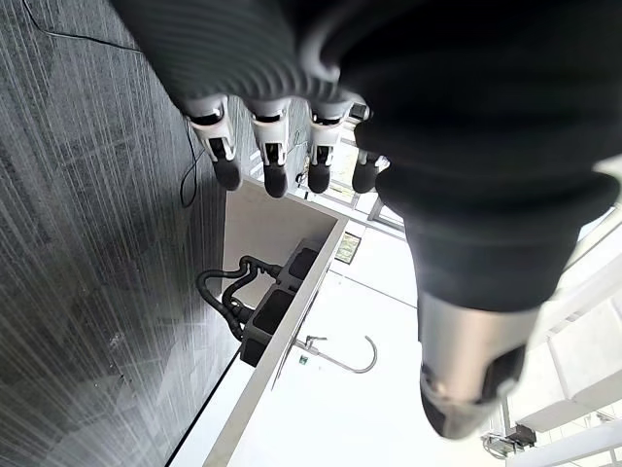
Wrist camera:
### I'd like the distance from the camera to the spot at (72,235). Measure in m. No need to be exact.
About 0.87 meters.

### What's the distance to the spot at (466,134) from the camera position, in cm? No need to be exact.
It's 6 centimeters away.

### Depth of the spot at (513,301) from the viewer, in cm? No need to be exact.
It's about 8 centimeters away.

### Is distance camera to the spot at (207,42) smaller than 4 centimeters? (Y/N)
N

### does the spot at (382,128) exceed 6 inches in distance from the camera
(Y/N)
N

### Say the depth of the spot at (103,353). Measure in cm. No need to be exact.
Roughly 121 centimeters.

